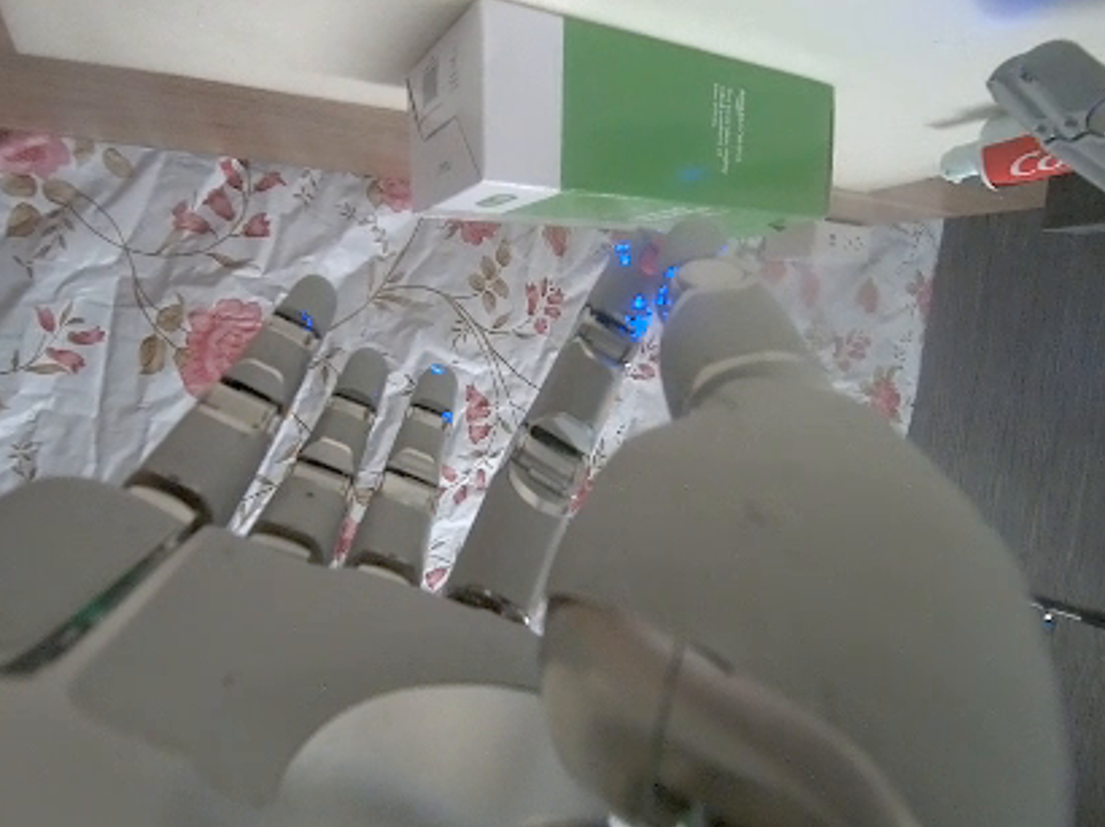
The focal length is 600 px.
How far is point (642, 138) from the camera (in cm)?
25.1
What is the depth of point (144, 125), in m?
0.418
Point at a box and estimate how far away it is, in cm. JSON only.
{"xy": [634, 122], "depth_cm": 24.8}
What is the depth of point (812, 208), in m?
0.304
